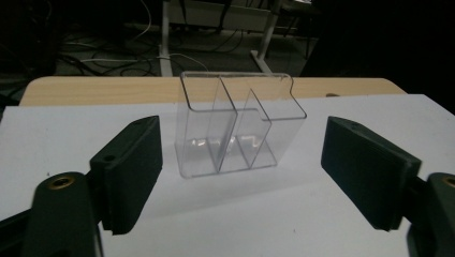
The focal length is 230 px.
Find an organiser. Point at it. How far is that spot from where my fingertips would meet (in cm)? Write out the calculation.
Where the fingertips would meet: pixel (248, 141), depth ≈ 11.2 cm
Organiser: pixel (241, 115), depth ≈ 21.8 cm
Forward = object depth - fingertip depth = 21.8 - 11.2 = 10.6 cm
Right of the fingertips ≈ 0.4 cm
Down from the fingertips ≈ -1.9 cm
Total distance = √(forward² + right² + down²) = √(10.6² + 0.4² + (-1.9)²) = 10.8 cm
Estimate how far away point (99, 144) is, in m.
0.269
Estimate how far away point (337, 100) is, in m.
0.447
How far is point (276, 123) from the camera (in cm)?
23.8
